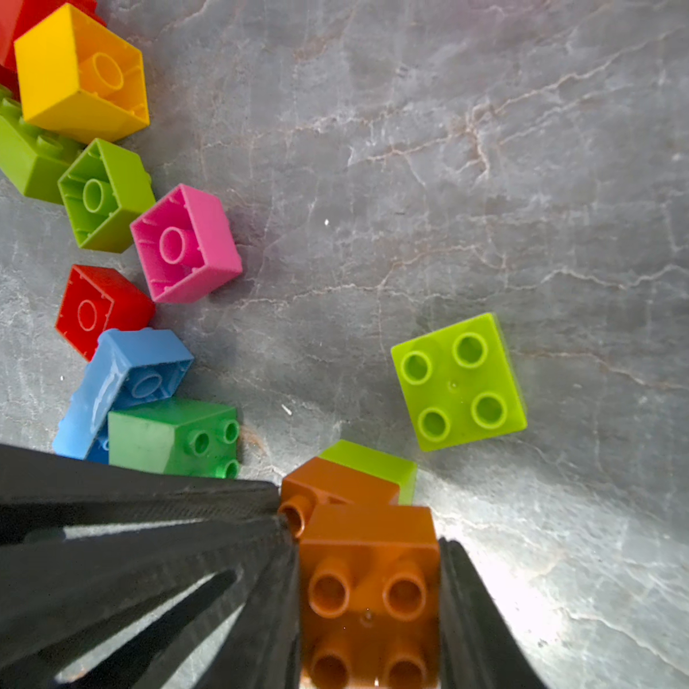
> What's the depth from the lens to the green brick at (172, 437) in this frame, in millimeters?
Approximately 142 millimeters.
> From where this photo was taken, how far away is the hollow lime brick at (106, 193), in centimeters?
Maybe 16 centimeters.
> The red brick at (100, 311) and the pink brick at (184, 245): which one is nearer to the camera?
The pink brick, by the look of it.
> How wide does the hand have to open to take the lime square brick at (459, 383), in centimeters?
Maybe 3 centimeters.
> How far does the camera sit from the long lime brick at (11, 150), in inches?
Roughly 7 inches.
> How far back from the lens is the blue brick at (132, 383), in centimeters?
The camera is 16 centimeters from the blue brick at (132, 383).
